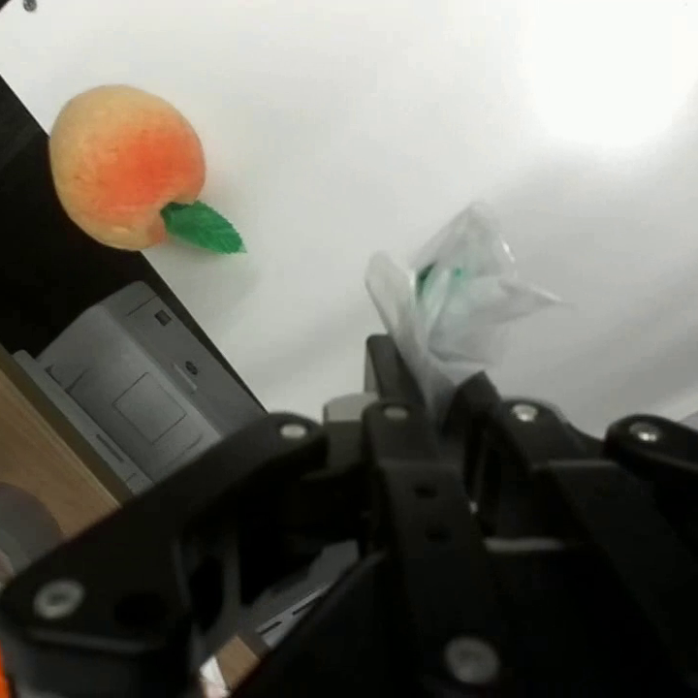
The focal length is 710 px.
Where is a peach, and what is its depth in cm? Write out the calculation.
Location: (126, 146)
Edge pixels: (75, 221), (169, 104)
Span in pixels = √((169 - 75)² + (221 - 104)²) = 150 px
True span ≈ 8.0 cm
Distance = focal length × true span / span in pixels = 710 × 8.0 / 150 = 37.9 cm
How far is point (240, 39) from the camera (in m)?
0.376
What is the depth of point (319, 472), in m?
0.118
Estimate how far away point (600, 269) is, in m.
0.368
